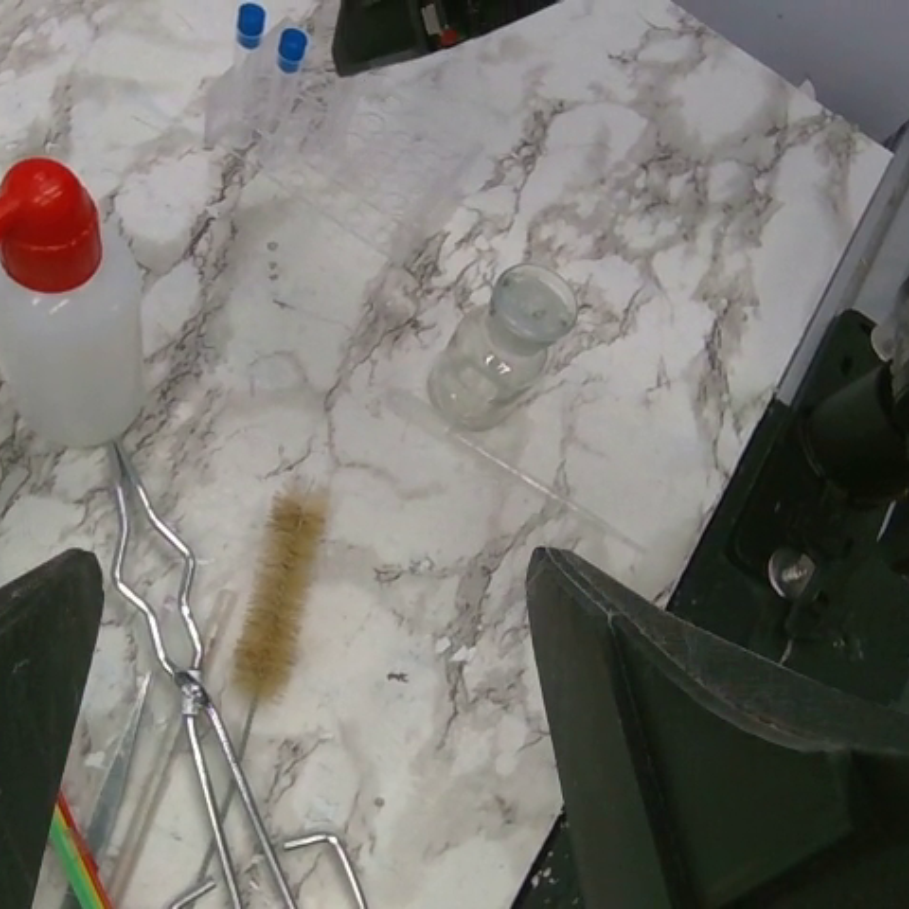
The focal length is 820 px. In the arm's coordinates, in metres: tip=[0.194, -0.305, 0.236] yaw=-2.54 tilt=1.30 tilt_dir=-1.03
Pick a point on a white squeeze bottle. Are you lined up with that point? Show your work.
White squeeze bottle: pixel (57, 292)
Where the gripper would land if it went straight down: (228, 720)
Gap right in the image ≈ -0.073 m
Gap up in the image ≈ 0.124 m
Image right, in the arm's axes = (cos(yaw), sin(yaw)) = (cos(-2.54), sin(-2.54)) = (-0.824, -0.566)
Image up, in the arm's axes = (-sin(yaw), cos(yaw)) = (0.566, -0.824)
Move = gap right × image right + gap up × image up = -0.073 × (-0.824, -0.566) + 0.124 × (0.566, -0.824) = (0.130, -0.061) m
Goal = tip + move = (0.194, -0.305) + (0.130, -0.061) = (0.324, -0.366) m
Distance to move = √(0.130² + (-0.061)²) = 0.144 m
Lined up (within 0.02 m)? 0.144 ≥ 0.02, so no
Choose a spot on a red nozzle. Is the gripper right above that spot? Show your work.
Red nozzle: pixel (35, 222)
Where the gripper would land if it went straight down: (228, 720)
Gap right in the image ≈ -0.078 m
Gap up in the image ≈ 0.127 m
Image right, in the arm's axes = (cos(yaw), sin(yaw)) = (cos(-2.54), sin(-2.54)) = (-0.824, -0.566)
Image up, in the arm's axes = (-sin(yaw), cos(yaw)) = (0.566, -0.824)
Move = gap right × image right + gap up × image up = -0.078 × (-0.824, -0.566) + 0.127 × (0.566, -0.824) = (0.136, -0.060) m
Goal = tip + move = (0.194, -0.305) + (0.136, -0.060) = (0.330, -0.365) m
Distance to move = √(0.136² + (-0.060)²) = 0.149 m
Lined up (within 0.02 m)? 0.149 ≥ 0.02, so no
